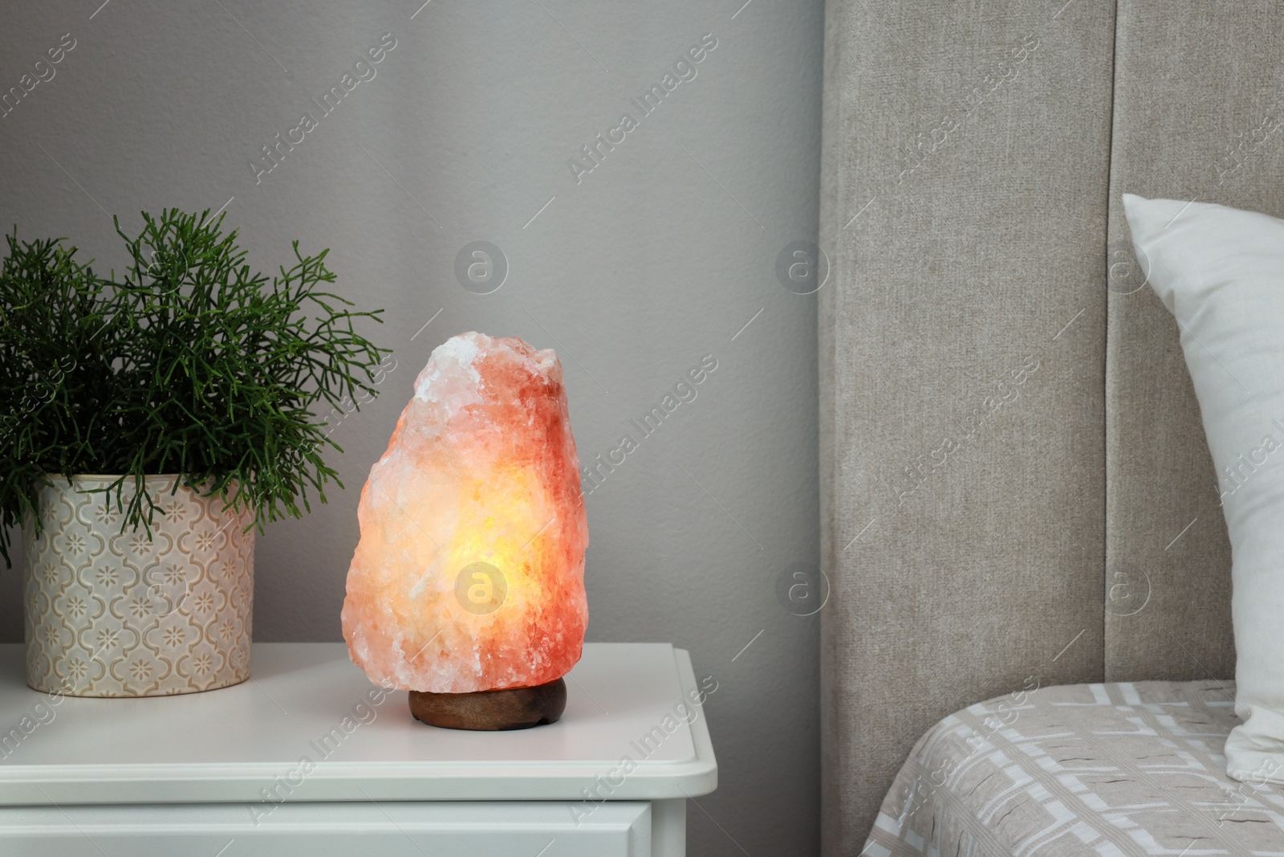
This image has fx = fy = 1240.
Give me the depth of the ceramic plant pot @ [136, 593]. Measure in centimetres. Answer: Approximately 68.7 centimetres.
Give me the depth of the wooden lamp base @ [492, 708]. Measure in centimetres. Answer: Approximately 65.4 centimetres.
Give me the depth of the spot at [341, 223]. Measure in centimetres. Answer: Approximately 90.7 centimetres.
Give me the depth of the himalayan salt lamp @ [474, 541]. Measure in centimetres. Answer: Approximately 65.4 centimetres.
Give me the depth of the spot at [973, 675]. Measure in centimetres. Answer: Approximately 79.4 centimetres.
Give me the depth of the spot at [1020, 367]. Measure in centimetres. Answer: Approximately 79.9 centimetres.
